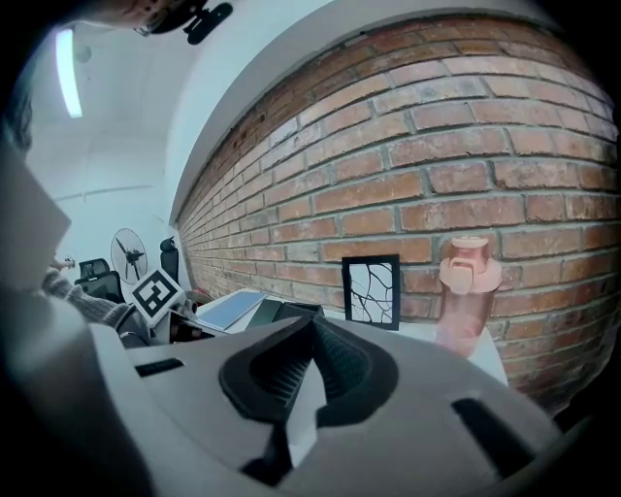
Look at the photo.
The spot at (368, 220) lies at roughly 276 millimeters from the camera.
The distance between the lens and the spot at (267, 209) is 447 millimeters.
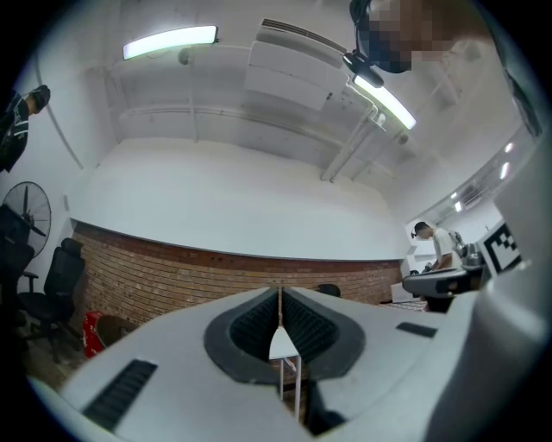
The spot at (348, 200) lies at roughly 1984 millimeters from the camera.
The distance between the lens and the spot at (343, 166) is 1780 millimeters.
